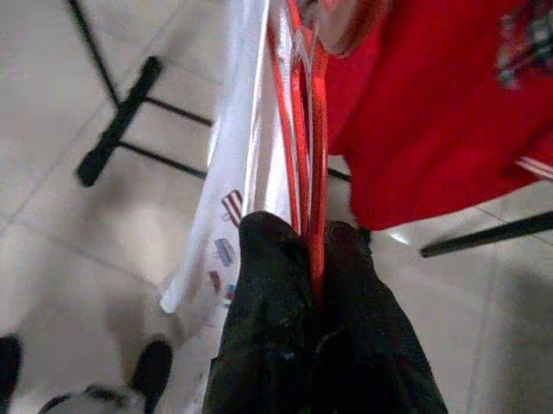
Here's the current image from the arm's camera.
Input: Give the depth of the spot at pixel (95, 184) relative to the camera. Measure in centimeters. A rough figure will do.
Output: ~76 cm.
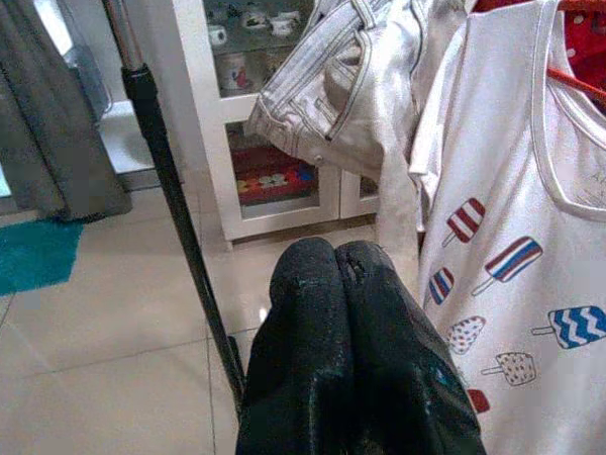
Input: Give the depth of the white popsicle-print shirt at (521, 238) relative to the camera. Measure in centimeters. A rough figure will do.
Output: ~37 cm.
